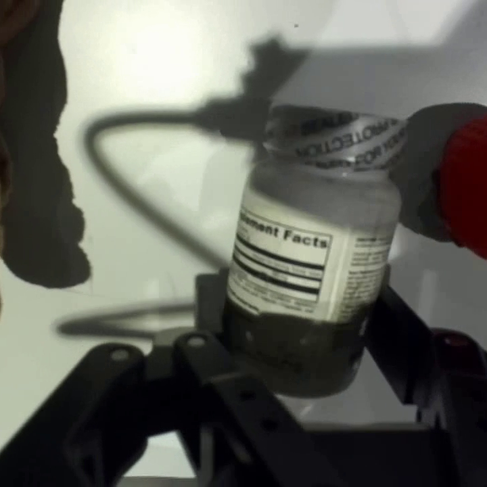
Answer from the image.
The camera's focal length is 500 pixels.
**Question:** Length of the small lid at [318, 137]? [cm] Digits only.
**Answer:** 3.8

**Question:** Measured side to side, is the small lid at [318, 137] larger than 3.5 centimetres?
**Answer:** nope

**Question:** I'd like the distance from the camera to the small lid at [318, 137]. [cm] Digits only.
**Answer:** 13.1

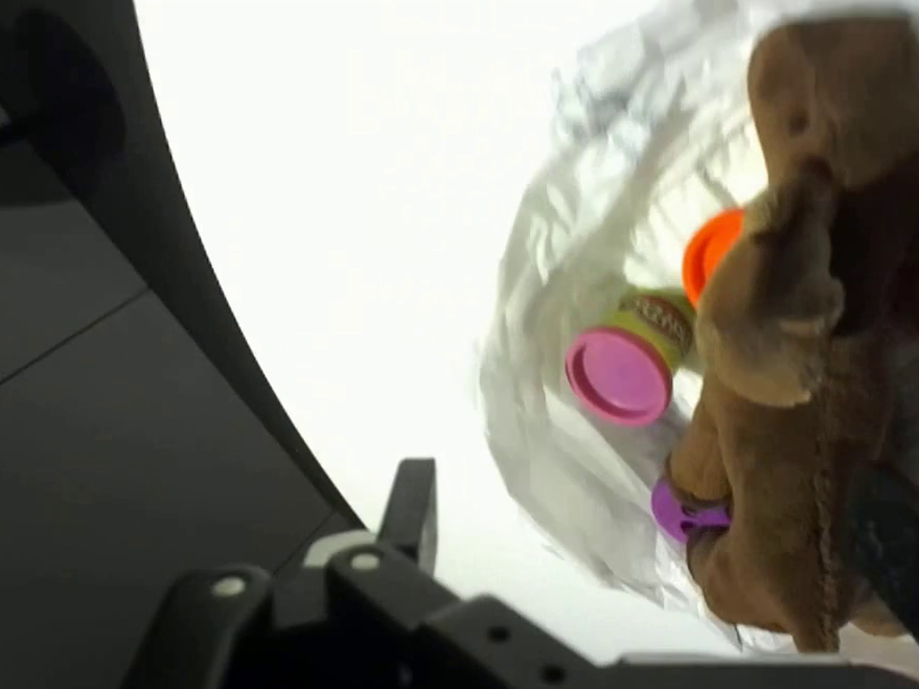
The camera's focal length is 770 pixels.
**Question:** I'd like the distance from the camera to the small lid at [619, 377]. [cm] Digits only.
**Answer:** 34.7

